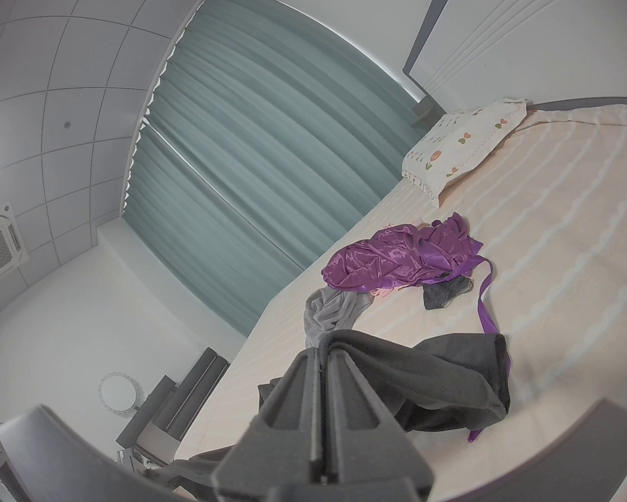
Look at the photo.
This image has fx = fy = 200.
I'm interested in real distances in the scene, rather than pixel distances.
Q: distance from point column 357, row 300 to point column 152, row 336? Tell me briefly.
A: Estimated: 303 cm.
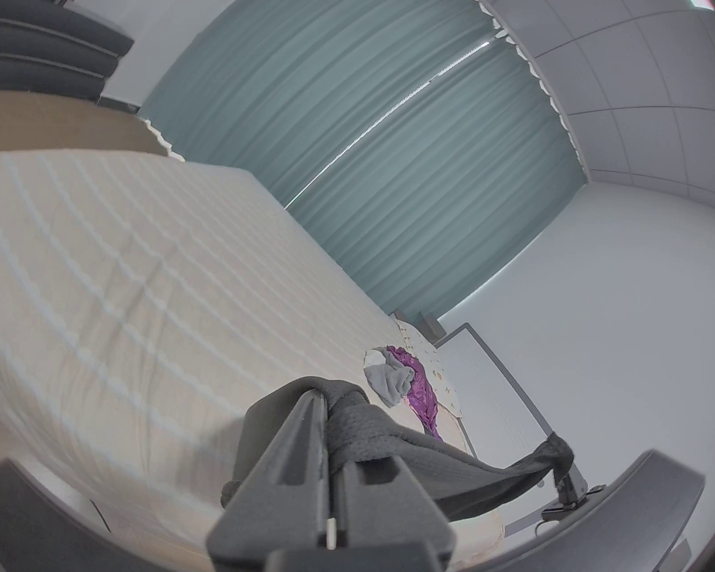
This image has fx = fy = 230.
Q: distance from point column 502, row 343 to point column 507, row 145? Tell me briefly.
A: Estimated: 160 cm.
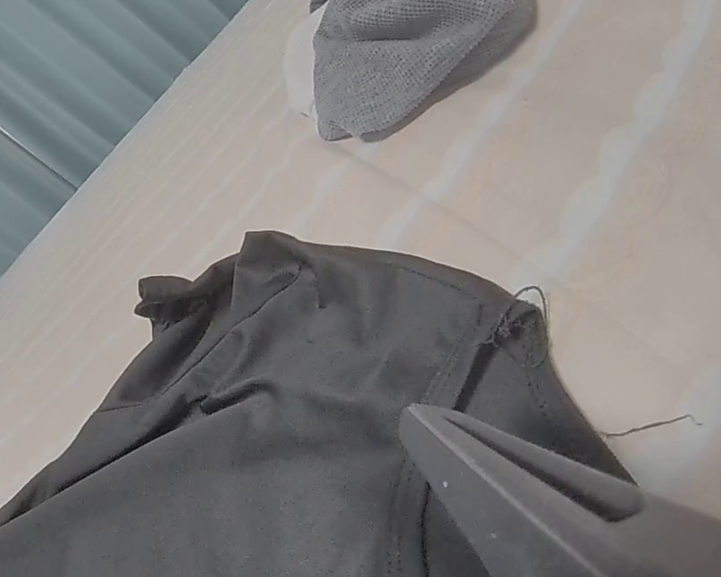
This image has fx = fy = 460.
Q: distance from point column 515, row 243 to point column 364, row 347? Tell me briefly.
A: Estimated: 7 cm.
